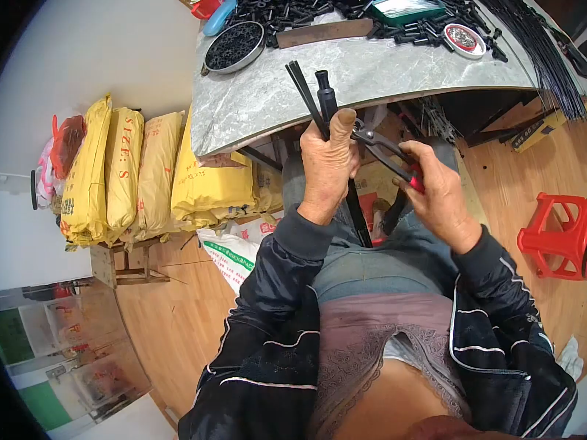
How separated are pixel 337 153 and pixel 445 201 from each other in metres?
0.14

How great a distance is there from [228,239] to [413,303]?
109.5cm

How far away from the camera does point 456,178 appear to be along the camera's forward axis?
8.63 inches

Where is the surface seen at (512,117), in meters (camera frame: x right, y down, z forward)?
(1.177, -0.573, 0.686)

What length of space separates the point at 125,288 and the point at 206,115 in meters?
2.49

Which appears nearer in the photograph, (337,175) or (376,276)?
(337,175)

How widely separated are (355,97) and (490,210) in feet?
3.66

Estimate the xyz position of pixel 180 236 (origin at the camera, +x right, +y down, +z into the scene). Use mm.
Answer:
(-794, 117, 1442)

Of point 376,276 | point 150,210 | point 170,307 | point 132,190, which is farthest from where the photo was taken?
point 170,307

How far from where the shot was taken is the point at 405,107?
0.96 metres

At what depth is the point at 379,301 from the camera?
256mm

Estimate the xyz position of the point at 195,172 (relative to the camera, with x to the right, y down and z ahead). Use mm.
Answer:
(-432, -204, 908)

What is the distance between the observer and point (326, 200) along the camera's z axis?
0.827 ft

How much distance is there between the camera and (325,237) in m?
0.27

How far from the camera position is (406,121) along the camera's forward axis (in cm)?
97.2

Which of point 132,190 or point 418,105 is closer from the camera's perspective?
point 132,190

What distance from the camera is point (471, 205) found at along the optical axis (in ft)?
2.91

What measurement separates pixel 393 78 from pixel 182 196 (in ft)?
3.08

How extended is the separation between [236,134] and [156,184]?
779mm

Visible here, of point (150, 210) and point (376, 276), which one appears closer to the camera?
point (376, 276)

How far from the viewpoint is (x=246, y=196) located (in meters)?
0.86

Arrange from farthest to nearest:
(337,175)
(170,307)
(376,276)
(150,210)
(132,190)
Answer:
(170,307), (150,210), (132,190), (376,276), (337,175)

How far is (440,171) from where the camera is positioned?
0.21 metres
